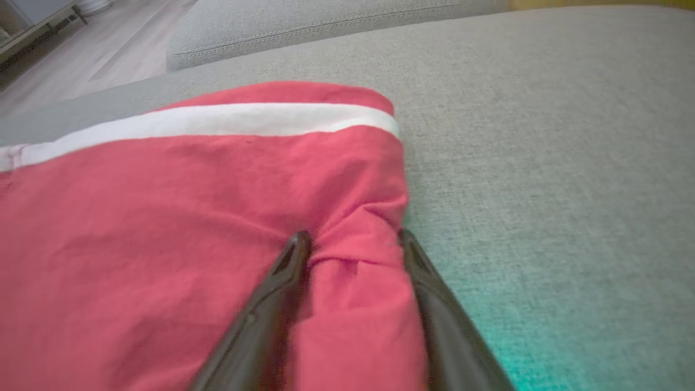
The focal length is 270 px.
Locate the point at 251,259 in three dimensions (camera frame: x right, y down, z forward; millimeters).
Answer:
(-33, 14, 93)

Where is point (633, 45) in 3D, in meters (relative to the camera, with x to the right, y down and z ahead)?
(0.199, -0.120, 0.174)

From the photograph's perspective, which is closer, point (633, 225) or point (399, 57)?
point (633, 225)

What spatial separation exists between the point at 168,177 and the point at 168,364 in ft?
0.212

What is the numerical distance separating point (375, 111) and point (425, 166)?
0.034 metres

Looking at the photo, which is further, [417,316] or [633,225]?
[633,225]

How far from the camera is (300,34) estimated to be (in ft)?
1.252

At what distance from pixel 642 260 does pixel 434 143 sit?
0.091 meters

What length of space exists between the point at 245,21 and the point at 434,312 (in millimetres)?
482

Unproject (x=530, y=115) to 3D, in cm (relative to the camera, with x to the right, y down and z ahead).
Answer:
(9.4, -5.3, 13.7)

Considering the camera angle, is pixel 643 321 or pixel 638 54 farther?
pixel 638 54

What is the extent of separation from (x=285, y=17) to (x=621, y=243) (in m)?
0.456

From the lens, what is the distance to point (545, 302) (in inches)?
3.42

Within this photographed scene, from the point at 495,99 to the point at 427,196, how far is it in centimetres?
8.2

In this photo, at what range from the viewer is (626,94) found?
14.0 cm

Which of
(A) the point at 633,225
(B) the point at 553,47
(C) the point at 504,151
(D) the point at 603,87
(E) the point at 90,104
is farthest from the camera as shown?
(E) the point at 90,104

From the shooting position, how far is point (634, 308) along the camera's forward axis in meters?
0.083

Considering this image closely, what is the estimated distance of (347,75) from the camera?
0.605 ft

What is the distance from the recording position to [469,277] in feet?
0.309

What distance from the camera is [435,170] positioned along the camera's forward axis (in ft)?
0.401

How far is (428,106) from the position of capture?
5.91 inches

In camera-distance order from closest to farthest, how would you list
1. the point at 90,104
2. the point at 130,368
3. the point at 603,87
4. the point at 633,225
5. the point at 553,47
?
the point at 130,368, the point at 633,225, the point at 603,87, the point at 553,47, the point at 90,104

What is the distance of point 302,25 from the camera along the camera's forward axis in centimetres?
37.8
